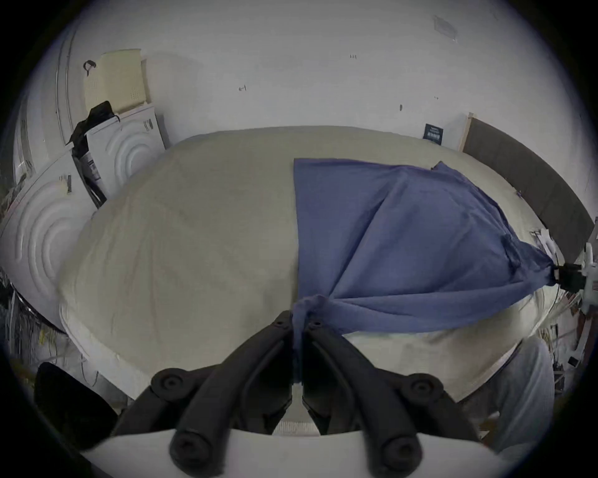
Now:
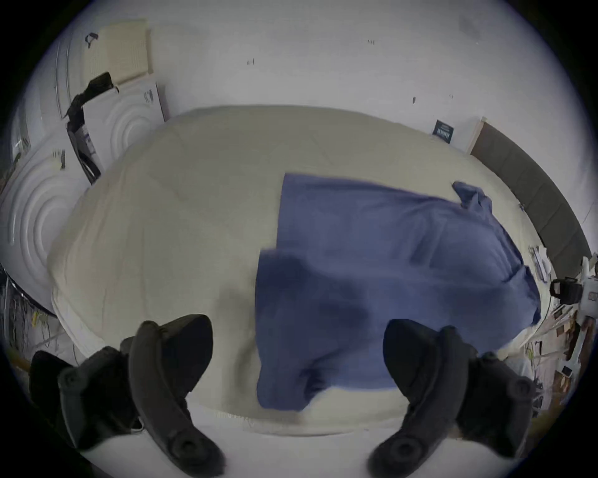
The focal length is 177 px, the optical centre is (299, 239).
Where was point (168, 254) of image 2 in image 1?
[177, 267]
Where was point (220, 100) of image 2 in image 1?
[218, 126]
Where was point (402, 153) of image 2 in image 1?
[393, 160]
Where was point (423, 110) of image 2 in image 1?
[411, 116]
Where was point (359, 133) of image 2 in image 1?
[351, 146]
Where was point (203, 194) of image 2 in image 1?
[208, 213]
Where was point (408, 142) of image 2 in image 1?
[398, 149]
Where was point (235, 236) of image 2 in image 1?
[240, 247]
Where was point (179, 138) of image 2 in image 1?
[182, 164]
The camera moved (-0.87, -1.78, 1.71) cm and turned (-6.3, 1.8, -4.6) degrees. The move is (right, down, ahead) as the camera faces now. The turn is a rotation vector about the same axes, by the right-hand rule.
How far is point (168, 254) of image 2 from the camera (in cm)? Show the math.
Same point in image 1: (177, 267)
Lens distortion: too large to triangulate
Depth by eye ~ 20.1 cm
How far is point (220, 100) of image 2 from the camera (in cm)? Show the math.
Same point in image 1: (218, 126)
Lens distortion: too large to triangulate
Depth by eye ~ 78.9 cm
